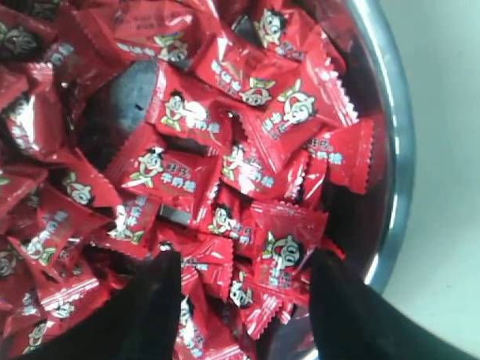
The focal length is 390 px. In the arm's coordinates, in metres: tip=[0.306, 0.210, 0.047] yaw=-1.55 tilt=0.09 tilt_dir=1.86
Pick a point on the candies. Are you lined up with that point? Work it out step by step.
Candies: pixel (203, 118)
Going straight down, the gripper lands at: (254, 217)
Error right in the picture ≈ -0.021 m
Error up in the picture ≈ 0.038 m
Picture right, in the arm's axes = (cos(yaw), sin(yaw)) = (cos(-1.55), sin(-1.55)) = (0.021, -1.000)
Picture up, in the arm's axes = (-sin(yaw), cos(yaw)) = (1.000, 0.021)
Move = error right × picture right + error up × picture up = -0.021 × (0.021, -1.000) + 0.038 × (1.000, 0.021) = (0.038, 0.022) m
Goal = tip + move = (0.306, 0.210) + (0.038, 0.022) = (0.344, 0.232) m
Length of the move = √(0.038² + 0.022²) = 0.044 m
Lined up (within 0.02 m)? 0.044 ≥ 0.02, so no
